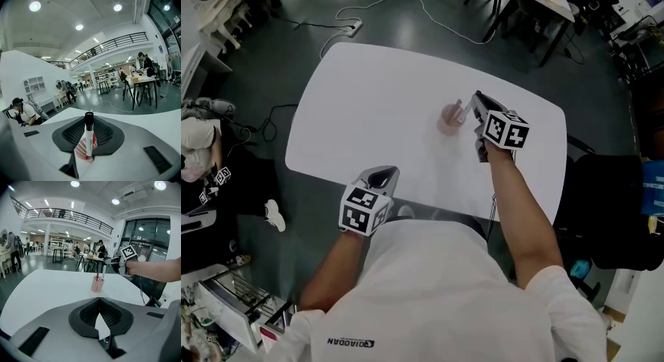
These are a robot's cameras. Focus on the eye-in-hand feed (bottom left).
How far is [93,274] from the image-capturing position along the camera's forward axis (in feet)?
2.143

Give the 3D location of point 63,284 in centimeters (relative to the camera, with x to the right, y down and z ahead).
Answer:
(-21.0, 9.7, 39.0)

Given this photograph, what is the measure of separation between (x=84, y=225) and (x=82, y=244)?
284.0 cm

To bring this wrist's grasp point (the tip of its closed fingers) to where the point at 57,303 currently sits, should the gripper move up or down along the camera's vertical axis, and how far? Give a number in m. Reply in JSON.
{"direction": "down", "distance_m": 0.116}

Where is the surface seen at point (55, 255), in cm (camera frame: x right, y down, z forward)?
(-204.3, -93.7, 284.3)

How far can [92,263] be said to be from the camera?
2.198m

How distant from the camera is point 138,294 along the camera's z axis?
0.409 m

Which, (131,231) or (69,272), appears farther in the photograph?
(131,231)

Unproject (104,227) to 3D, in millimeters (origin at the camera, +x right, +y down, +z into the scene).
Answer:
(1204, -4127, 4056)

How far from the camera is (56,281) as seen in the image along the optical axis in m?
0.404

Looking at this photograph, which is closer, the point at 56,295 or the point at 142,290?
the point at 56,295

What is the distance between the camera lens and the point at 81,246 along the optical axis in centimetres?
626.6

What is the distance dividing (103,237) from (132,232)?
8.251 feet

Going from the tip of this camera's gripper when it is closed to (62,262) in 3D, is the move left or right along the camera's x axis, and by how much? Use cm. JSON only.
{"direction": "left", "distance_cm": 168.2}

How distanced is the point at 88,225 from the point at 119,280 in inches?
185.47

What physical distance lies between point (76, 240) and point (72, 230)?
130.3 cm

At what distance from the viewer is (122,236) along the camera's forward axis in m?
3.661

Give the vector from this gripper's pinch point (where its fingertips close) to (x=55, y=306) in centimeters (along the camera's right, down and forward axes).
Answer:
(-20.6, 11.9, 10.9)

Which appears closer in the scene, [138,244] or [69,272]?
[69,272]

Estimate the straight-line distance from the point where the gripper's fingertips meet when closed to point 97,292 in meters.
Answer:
0.287

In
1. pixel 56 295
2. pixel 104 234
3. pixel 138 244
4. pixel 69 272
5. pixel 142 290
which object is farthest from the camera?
pixel 104 234

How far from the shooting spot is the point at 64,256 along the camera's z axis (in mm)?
3704

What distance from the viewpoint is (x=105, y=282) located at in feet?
1.736

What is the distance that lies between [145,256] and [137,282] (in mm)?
2919

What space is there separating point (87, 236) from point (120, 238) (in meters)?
3.667

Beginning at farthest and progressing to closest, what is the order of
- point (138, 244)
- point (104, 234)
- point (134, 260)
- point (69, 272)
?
point (104, 234), point (138, 244), point (69, 272), point (134, 260)

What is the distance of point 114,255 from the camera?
416.4cm
